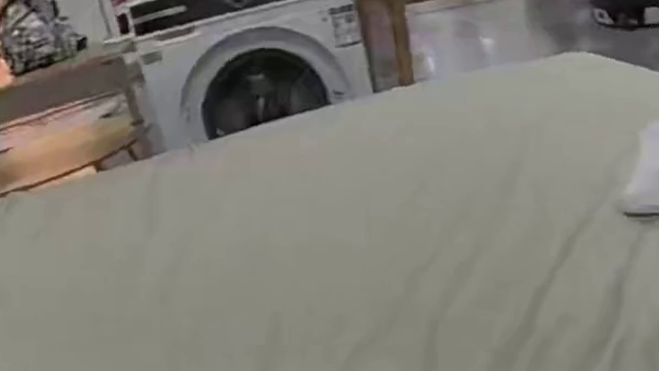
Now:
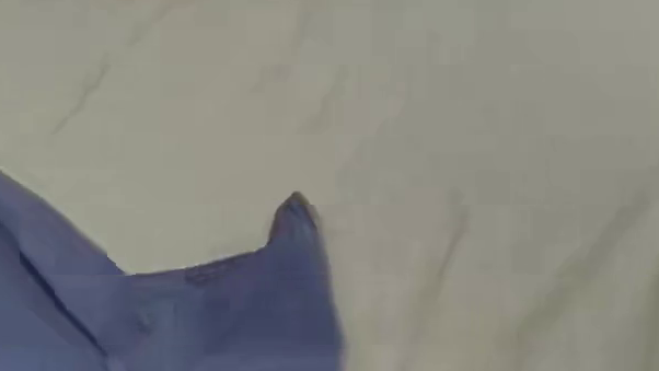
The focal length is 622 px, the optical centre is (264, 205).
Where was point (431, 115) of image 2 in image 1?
[250, 269]
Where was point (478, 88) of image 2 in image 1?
[286, 239]
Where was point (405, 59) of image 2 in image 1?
[229, 232]
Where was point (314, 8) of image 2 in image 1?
[157, 207]
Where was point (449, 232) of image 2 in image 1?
[266, 348]
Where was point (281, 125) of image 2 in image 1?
[138, 304]
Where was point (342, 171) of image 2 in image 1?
[185, 326]
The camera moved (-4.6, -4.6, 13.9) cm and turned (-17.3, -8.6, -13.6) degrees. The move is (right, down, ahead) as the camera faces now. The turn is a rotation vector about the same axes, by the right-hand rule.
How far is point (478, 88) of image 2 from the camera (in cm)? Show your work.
Match in image 1: (286, 239)
Lens distortion: too large to triangulate
Depth ≈ 50.9 cm
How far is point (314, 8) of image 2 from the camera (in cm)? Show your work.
Match in image 1: (157, 207)
Lens distortion: too large to triangulate
Depth ≈ 68.9 cm
